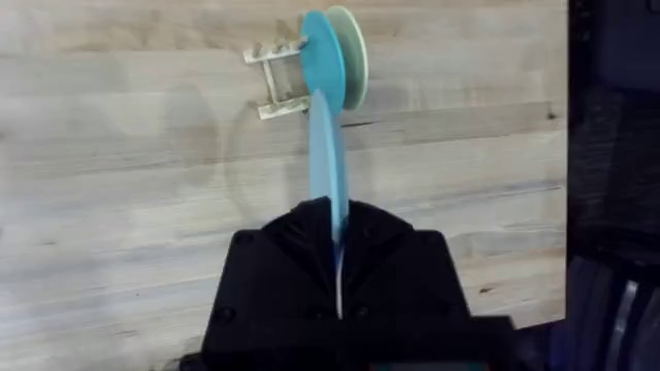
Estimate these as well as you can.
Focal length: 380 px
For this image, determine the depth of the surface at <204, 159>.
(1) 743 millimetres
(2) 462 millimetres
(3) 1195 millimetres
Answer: (2)
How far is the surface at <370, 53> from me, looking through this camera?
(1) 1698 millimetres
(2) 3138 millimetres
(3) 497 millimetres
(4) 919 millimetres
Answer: (3)
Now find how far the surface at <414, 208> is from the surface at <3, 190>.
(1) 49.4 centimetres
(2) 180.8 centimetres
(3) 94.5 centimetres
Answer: (1)
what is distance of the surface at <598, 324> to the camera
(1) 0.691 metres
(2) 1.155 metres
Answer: (2)
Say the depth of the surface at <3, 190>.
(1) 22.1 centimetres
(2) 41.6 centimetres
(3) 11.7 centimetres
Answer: (2)
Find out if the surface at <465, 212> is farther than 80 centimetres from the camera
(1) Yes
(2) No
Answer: (2)
